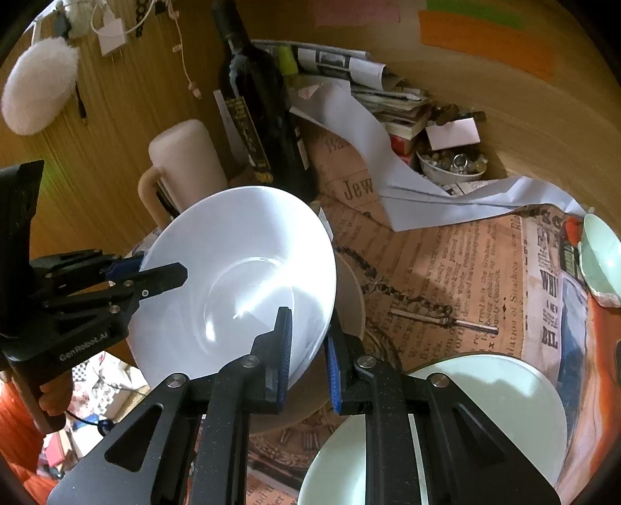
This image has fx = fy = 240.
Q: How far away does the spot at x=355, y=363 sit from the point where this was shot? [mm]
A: The camera is 77mm from the spot at x=355, y=363.
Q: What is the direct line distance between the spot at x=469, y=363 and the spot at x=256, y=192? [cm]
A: I'd say 18.3cm.
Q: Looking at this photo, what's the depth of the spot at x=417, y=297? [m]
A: That's 0.195m.
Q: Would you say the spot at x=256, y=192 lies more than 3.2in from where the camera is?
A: Yes
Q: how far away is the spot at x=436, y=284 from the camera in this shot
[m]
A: 0.200m or so.
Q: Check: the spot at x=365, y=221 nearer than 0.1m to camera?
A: No
